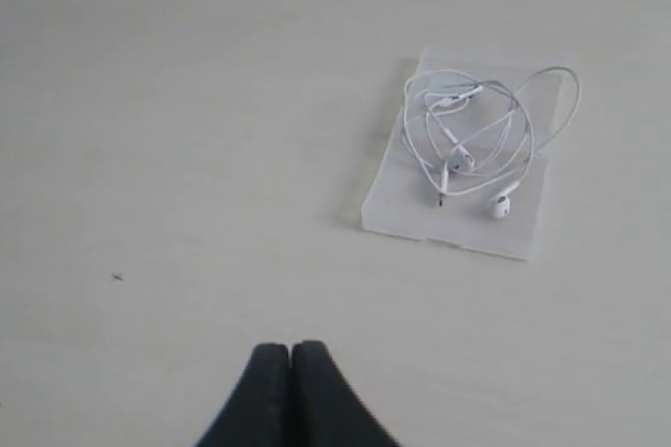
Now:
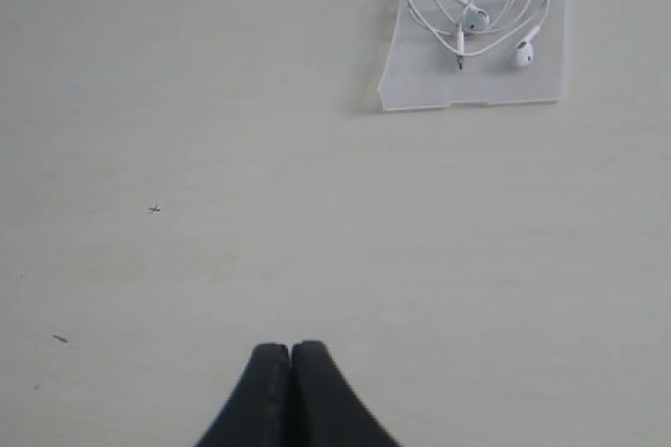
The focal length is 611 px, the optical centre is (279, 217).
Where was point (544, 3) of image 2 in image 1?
[526, 161]
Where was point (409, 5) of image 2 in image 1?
[403, 130]
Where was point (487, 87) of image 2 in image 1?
[463, 230]
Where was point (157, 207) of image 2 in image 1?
[119, 276]
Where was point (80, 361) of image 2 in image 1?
[7, 429]
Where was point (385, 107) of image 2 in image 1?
[365, 226]
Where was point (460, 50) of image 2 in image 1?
[442, 187]
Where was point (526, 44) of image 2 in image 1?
[504, 198]
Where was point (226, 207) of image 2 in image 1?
[192, 293]
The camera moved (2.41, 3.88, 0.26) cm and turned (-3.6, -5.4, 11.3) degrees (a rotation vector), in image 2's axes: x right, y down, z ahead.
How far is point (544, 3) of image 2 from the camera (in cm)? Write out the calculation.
In image 1: (526, 161)
Lens distortion: small
With the camera's turn undone = (526, 161) rotated by (3.6, 5.4, -11.3) degrees = (578, 63)
Parallax in y = 63 - 3 = 60 px
Pixels from centre = 63 - 217 = -154 px
Depth = (focal length * move down - pixels from centre * move ahead) / parallax = (611 * 3.88 - (-154) * 0.26) / 60 = (2370.68 - (-40.04)) / 60 = 2410.72 / 60 = 40.2 cm
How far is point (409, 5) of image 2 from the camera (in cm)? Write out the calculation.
In image 1: (403, 130)
Lens distortion: small
With the camera's turn undone = (403, 130) rotated by (3.6, 5.4, -11.3) degrees = (442, 59)
Parallax in y = 59 - 5 = 54 px
Pixels from centre = 59 - 217 = -158 px
Depth = (focal length * move down - pixels from centre * move ahead) / parallax = (611 * 3.88 - (-158) * 0.26) / 54 = (2370.68 - (-41.08)) / 54 = 2411.76 / 54 = 44.7 cm
